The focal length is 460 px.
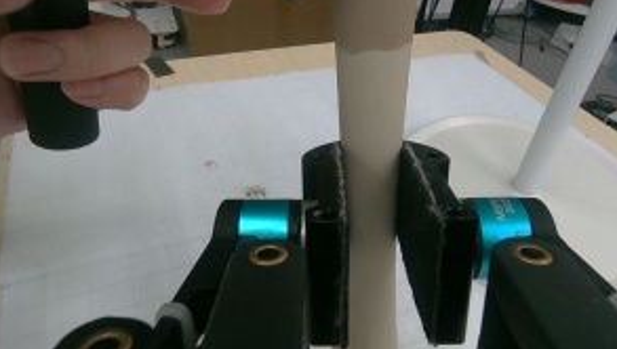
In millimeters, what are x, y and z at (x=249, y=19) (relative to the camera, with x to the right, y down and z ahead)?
(-242, -640, 1885)

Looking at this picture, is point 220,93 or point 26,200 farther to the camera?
point 220,93

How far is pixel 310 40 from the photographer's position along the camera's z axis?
80.90 inches

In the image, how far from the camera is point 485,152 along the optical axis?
0.395 metres

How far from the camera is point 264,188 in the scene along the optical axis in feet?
1.172

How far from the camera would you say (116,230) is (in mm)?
316

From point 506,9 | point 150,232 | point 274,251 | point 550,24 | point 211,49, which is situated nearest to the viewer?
point 274,251

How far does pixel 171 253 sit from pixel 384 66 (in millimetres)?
257

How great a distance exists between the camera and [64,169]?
1.181 ft

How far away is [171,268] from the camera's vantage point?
294 millimetres

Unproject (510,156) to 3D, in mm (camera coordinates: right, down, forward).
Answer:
(176, -16, 392)

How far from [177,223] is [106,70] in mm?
171

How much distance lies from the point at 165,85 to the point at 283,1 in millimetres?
1550

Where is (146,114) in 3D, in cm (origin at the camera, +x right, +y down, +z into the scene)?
(-14.8, -5.5, 42.4)

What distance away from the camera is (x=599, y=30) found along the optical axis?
0.271m

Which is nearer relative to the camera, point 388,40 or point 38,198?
point 388,40

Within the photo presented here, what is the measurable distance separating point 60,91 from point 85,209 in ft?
0.574

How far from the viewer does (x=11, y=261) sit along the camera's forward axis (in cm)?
29.2

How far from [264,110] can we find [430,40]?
1.003 ft

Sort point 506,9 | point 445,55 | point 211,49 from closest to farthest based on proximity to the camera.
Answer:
point 445,55 → point 211,49 → point 506,9

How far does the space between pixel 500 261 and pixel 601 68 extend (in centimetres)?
265.4

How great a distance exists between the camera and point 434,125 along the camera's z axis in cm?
42.3

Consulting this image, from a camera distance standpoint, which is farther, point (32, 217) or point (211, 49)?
point (211, 49)
